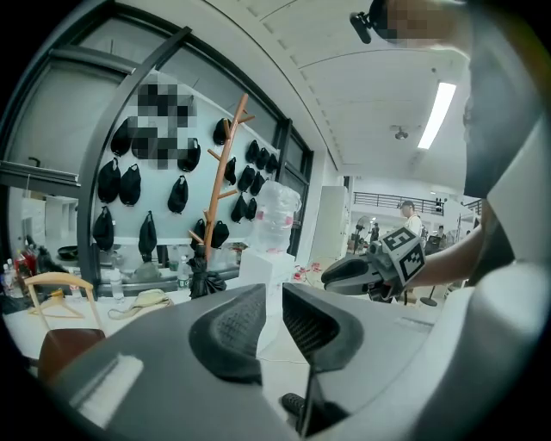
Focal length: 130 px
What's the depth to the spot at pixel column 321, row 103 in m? The spot at pixel column 321, row 103 sits about 1.53 m away.
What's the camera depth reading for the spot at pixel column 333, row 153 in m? About 2.66 m.
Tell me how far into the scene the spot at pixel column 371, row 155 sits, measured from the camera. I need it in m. Its depth is about 2.53 m.
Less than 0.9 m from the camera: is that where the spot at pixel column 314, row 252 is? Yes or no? no
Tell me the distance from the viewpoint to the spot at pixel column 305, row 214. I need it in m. About 2.38 m from the camera.
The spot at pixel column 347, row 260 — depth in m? Looks like 0.26 m.
